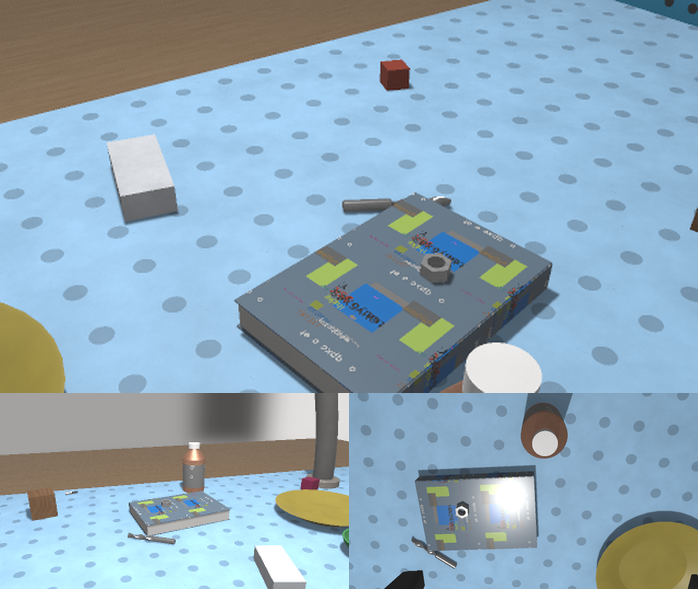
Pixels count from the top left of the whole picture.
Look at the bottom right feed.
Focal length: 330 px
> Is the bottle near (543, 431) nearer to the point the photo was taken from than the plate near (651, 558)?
Yes
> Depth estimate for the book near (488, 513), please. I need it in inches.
Approximately 21 inches
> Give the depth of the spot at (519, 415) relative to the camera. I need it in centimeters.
Approximately 50 centimeters
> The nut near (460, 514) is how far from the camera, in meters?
Approximately 0.53 meters
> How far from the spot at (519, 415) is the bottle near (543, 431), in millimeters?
Approximately 135 millimeters
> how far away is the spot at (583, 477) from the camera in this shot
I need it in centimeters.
Approximately 53 centimeters
